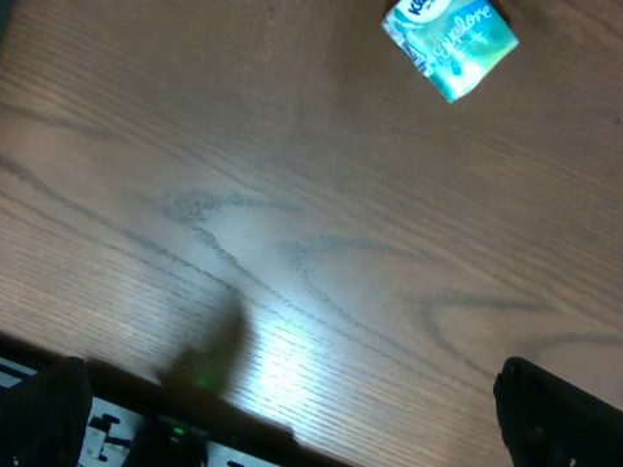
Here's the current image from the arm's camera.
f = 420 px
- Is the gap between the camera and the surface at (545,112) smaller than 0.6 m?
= yes
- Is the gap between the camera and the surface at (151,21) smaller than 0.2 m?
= no
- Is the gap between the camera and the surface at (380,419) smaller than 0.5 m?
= yes
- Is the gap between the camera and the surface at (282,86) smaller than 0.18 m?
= no
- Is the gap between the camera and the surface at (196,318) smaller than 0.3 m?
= no
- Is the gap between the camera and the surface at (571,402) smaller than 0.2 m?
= yes
